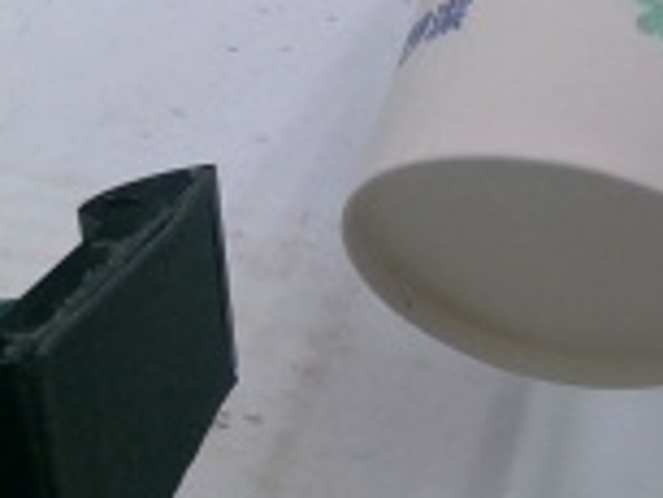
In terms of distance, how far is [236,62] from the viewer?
35.6 centimetres

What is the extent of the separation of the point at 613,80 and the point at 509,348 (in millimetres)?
42

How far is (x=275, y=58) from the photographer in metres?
0.36

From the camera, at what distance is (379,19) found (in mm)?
377

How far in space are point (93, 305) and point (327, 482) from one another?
161mm

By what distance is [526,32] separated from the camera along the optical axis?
0.358 feet

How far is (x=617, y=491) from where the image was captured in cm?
22.3

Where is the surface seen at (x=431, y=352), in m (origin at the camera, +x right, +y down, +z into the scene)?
(0.028, 0.028, 0.256)

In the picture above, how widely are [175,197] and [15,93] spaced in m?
0.27

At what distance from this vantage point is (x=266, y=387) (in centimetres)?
25.0

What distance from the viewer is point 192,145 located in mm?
323

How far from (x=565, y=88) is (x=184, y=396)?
0.169 feet

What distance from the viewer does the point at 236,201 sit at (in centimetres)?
30.2

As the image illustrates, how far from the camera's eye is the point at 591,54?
0.342 ft

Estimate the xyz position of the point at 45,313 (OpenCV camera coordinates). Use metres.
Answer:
(-0.021, 0.005, 0.077)

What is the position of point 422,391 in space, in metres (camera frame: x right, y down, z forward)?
(0.024, 0.037, 0.247)
